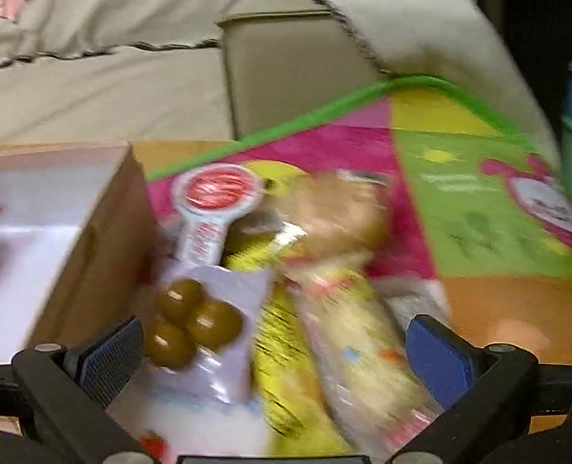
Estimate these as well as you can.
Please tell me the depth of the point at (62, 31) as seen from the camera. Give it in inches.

Roughly 39.0 in

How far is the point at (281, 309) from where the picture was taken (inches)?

Roughly 9.7 in

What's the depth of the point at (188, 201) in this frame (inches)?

Roughly 12.6 in

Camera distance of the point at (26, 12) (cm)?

Roughly 97.0 cm

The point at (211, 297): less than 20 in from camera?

Yes

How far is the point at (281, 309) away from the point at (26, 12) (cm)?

Roughly 110.2 cm

